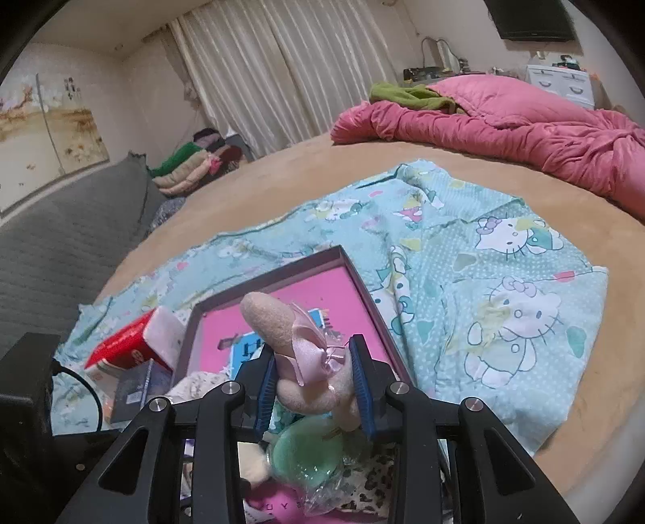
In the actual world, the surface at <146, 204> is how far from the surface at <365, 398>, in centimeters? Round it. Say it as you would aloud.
one hundred eighty centimetres
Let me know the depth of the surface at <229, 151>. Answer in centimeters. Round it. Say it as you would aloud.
two hundred seven centimetres
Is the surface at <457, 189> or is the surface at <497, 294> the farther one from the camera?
the surface at <457, 189>
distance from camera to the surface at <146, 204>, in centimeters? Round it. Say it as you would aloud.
one hundred thirty-four centimetres
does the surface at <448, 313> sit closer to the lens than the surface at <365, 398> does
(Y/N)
N
